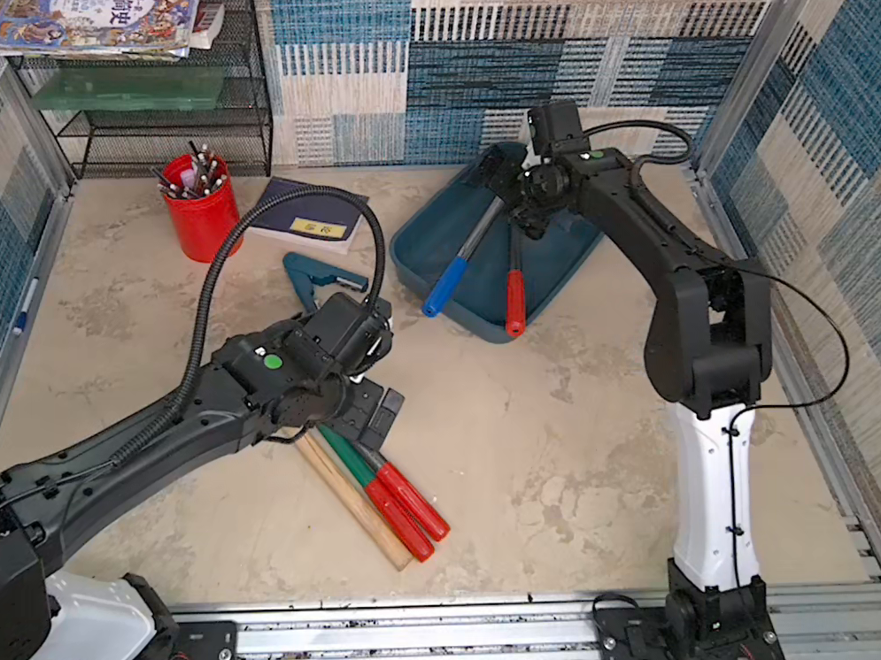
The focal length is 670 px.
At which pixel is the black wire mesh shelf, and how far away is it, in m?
(240, 124), 1.182 m
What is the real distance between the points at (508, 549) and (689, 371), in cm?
37.0
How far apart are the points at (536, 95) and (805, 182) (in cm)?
42.8
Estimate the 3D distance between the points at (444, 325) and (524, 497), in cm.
27.2
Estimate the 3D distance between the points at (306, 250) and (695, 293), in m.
0.644
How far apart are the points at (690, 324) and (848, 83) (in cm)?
56.4
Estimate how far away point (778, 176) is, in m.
1.066
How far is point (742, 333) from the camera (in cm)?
60.0
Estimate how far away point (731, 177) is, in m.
1.204
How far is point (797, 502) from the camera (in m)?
0.858
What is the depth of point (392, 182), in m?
1.223
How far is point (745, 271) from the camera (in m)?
0.600
